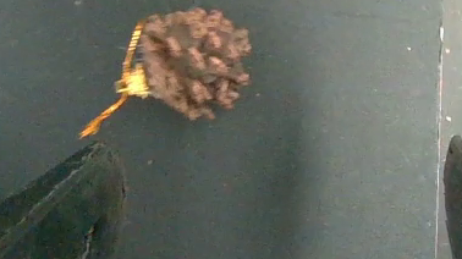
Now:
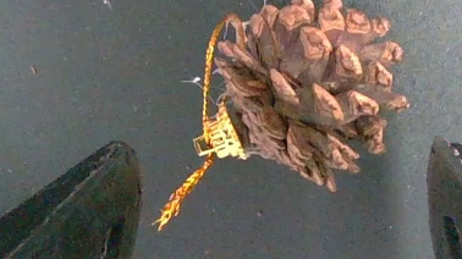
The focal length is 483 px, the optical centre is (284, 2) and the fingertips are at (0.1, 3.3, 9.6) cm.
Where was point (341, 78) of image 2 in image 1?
[208, 50]
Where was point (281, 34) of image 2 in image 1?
[182, 23]
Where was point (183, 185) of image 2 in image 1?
[105, 112]
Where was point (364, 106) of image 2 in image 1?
[217, 66]
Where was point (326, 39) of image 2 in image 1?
[205, 28]
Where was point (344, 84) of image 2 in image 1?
[208, 53]
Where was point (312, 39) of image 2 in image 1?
[195, 26]
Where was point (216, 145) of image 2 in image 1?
[129, 86]
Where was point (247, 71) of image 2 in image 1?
[156, 38]
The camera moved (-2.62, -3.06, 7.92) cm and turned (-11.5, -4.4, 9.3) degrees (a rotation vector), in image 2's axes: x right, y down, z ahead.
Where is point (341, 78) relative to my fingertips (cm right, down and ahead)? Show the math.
Same point in image 1: (208, 50)
Lens distortion: small
With the camera's turn undone = (208, 50) rotated by (11.5, 4.4, -9.3) degrees = (247, -38)
Parallax in y = -38 - 78 = -116 px
Pixels from centre = -38 - 2 = -40 px
Depth = (focal length * move down - pixels from centre * move ahead) / parallax = (483 * (-3.06) - (-40) * 7.92) / (-116) = (-1477.98 - (-316.8)) / (-116) = -1161.18 / (-116) = 10.0 cm
Right of the camera = (x - centre x) * depth / focal length = (341 - 284) * 10.0 / 483 = 1.2 cm
Down from the camera = (y - centre y) * depth / focal length = (78 - 2) * 10.0 / 483 = 1.6 cm
Offset = (right, down, depth) - fingertips = (1.2, 1.6, 10.0) - (0.1, 3.3, 9.6) = (1.1, -1.7, 0.4) cm
Would closing now pinch that exact spot? maybe
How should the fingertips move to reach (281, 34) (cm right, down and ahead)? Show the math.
Same point in image 1: (182, 23)
Lens distortion: small
With the camera's turn undone = (182, 23) rotated by (11.5, 4.4, -9.3) degrees = (216, -61)
Parallax in y = -61 - 34 = -95 px
Pixels from centre = -61 - 2 = -63 px
Depth = (focal length * move down - pixels from centre * move ahead) / parallax = (483 * (-3.06) - (-63) * 7.92) / (-95) = (-1477.98 - (-498.96)) / (-95) = -979.02 / (-95) = 10.3 cm
Right of the camera = (x - centre x) * depth / focal length = (281 - 284) * 10.3 / 483 = -0.1 cm
Down from the camera = (y - centre y) * depth / focal length = (34 - 2) * 10.3 / 483 = 0.7 cm
Offset = (right, down, depth) - fingertips = (-0.1, 0.7, 10.3) - (0.1, 3.3, 9.6) = (-0.2, -2.6, 0.7) cm
Would closing now pinch that exact spot? no
